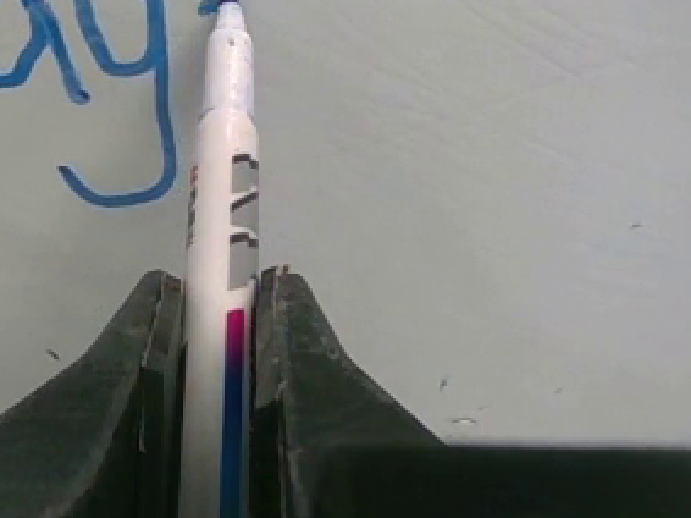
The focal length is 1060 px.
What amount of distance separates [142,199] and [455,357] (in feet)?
0.281

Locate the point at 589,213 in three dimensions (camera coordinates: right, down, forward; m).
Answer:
(0.050, -0.010, 0.224)

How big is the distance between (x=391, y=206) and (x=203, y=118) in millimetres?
66

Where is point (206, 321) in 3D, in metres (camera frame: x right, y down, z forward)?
(-0.018, 0.008, 0.135)

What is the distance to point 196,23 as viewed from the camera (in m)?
0.184

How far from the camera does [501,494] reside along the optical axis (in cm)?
3.5

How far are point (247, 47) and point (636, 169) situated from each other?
8.8 centimetres

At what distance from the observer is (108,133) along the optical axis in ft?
0.649

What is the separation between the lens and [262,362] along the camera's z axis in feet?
0.401

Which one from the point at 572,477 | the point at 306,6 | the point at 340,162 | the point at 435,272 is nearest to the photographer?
the point at 572,477

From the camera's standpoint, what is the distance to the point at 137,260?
221 mm

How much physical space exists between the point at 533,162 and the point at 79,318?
0.102 metres

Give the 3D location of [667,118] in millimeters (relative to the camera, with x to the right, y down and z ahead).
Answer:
(62, -28, 209)

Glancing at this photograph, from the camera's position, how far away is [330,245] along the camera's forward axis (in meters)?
0.223

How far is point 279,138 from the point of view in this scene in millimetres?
203

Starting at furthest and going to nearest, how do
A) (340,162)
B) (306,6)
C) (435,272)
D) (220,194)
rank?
(435,272)
(340,162)
(306,6)
(220,194)

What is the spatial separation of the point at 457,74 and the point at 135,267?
0.079 metres

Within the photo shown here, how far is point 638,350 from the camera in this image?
0.840 ft

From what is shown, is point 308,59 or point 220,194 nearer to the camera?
point 220,194

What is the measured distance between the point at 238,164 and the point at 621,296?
12.1cm

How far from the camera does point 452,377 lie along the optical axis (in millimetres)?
256
